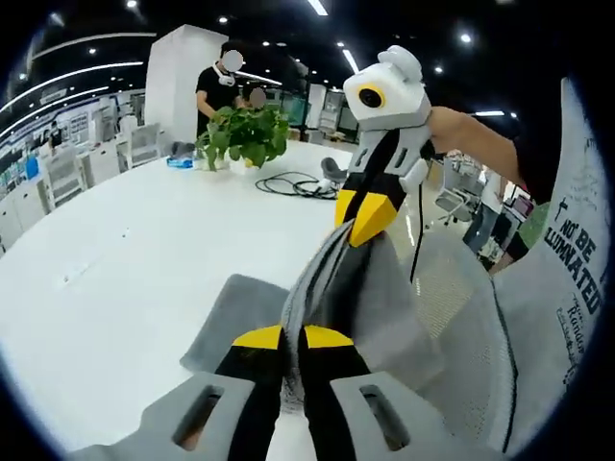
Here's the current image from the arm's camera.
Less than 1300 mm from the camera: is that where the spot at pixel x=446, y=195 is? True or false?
false
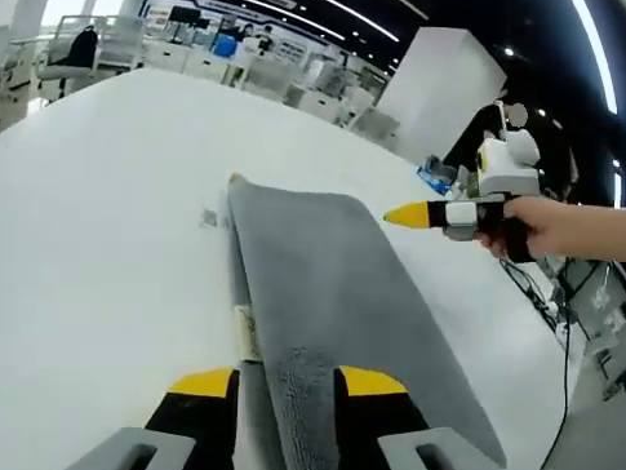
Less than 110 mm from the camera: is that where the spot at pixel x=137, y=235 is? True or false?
false
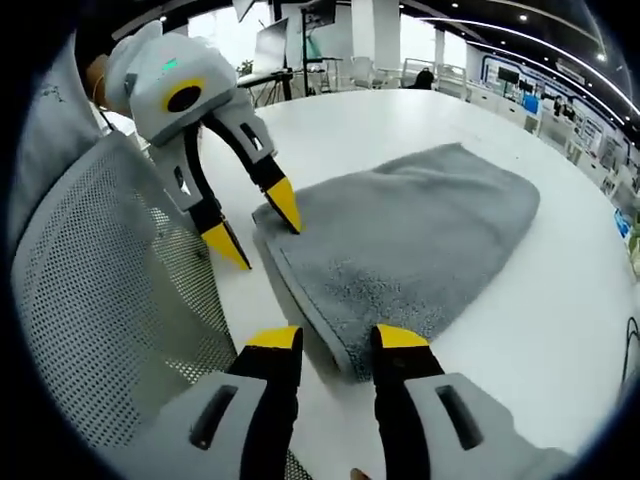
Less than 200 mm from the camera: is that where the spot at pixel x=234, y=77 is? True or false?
true
